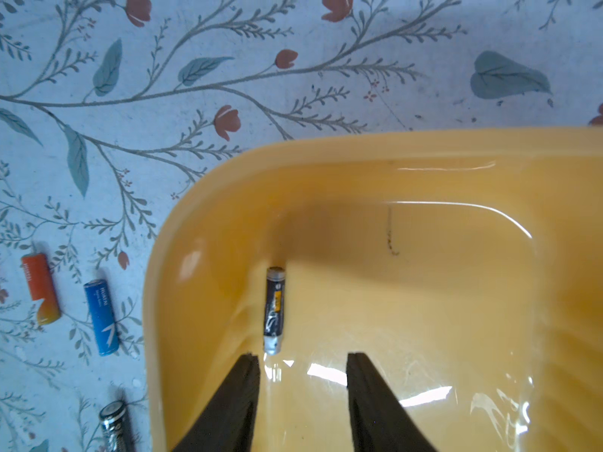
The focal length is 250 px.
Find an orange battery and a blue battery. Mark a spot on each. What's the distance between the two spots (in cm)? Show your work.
Orange battery: at (36, 269), depth ≈ 16.3 cm
Blue battery: at (97, 287), depth ≈ 15.4 cm
Difference across the image ≈ 4.8 cm
Depth difference = 16.3 − 15.4 = 0.9 cm
Total distance = √(difference across the image² + depth difference²) = √(4.8² + 0.9²) = 4.9 cm
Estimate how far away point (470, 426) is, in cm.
12.2
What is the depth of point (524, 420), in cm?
11.7
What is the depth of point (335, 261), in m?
0.126
